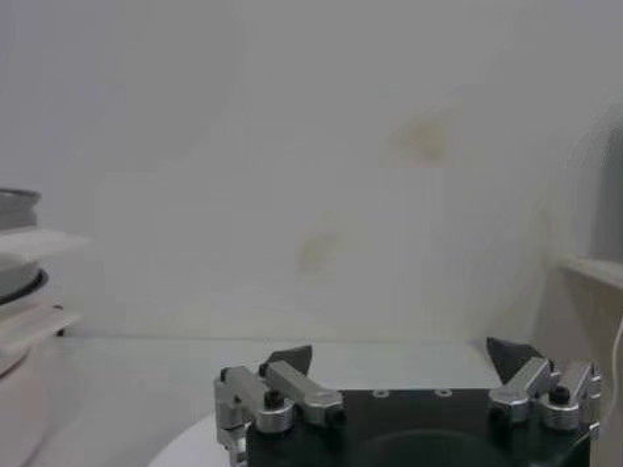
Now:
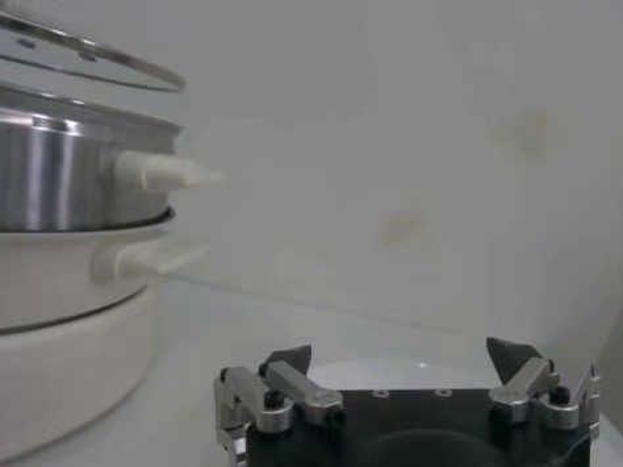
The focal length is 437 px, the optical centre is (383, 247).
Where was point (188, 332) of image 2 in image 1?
[99, 393]
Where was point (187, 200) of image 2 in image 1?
[93, 256]
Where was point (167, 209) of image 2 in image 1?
[38, 276]
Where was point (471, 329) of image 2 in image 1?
[401, 337]
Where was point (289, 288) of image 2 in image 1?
[214, 327]
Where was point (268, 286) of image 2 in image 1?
[192, 328]
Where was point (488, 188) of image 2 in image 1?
[394, 199]
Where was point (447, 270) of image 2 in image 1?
[368, 284]
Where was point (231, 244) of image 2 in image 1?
[147, 292]
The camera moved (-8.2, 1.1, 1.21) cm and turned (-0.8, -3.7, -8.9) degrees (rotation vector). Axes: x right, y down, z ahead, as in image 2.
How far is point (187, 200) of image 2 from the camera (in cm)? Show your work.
In image 1: (93, 256)
Lens distortion: small
With the camera's turn undone = (93, 256) rotated by (0.8, 3.7, 8.9) degrees = (134, 209)
Shift in x = 134 − 187 = -53 px
Pixels from centre = 134 − 383 = -249 px
Depth = (focal length × move right − pixels from centre × move ahead) / shift = (437 × (-8.2) − (-249) × 1.21) / (-53) = (-3583.4 − (-301.29)) / (-53) = -3282.11 / (-53) = 61.9 cm
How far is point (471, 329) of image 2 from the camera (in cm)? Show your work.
In image 1: (401, 337)
Lens distortion: small
With the camera's turn undone = (401, 337) rotated by (0.8, 3.7, 8.9) degrees = (415, 335)
Shift in x = 415 − 471 = -56 px
Pixels from centre = 415 − 383 = 32 px
Depth = (focal length × move right − pixels from centre × move ahead) / shift = (437 × (-8.2) − 32 × 1.21) / (-56) = (-3583.4 − 38.72) / (-56) = -3622.12 / (-56) = 64.7 cm
